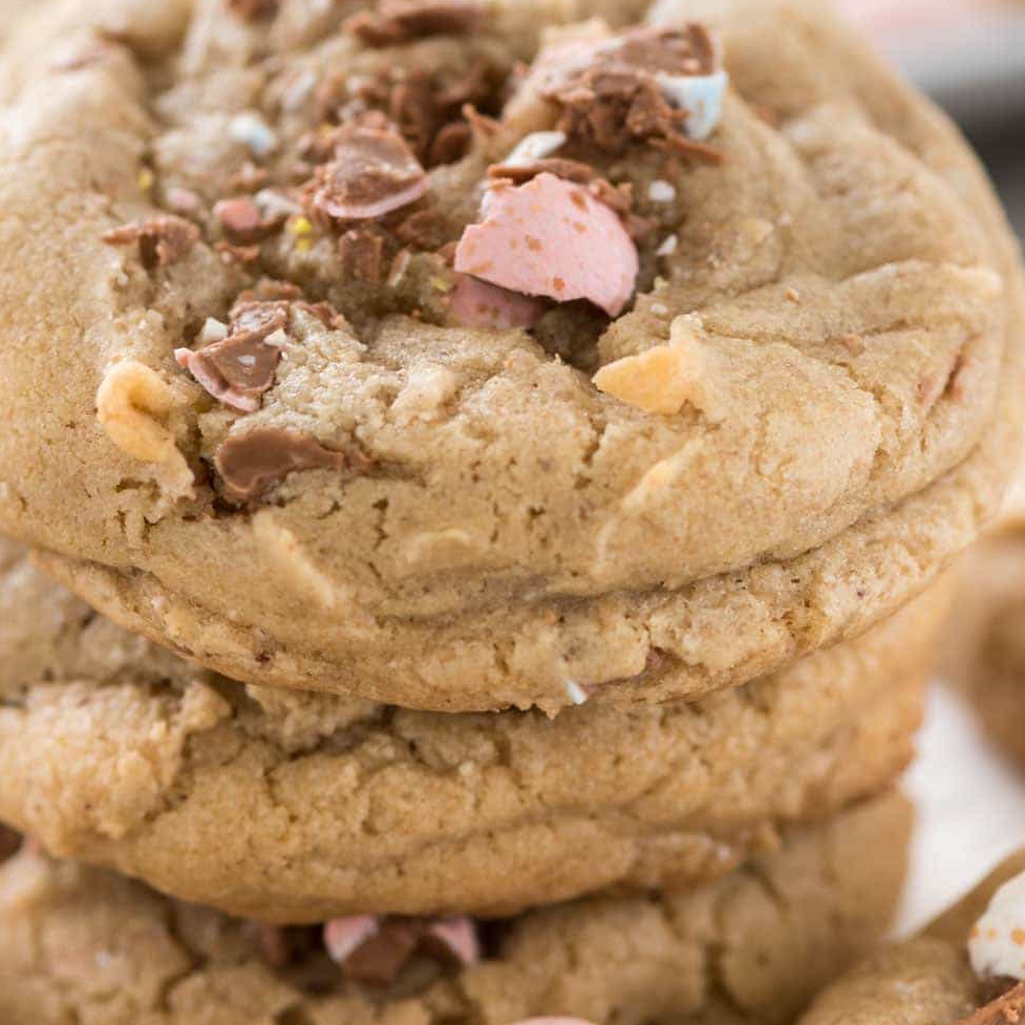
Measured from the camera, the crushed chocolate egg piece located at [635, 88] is 22.4 cm away.
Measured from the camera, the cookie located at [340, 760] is 22.4 cm away.
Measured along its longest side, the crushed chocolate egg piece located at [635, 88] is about 1.4 cm.
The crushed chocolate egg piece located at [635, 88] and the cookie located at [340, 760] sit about 5.3 cm from each other.
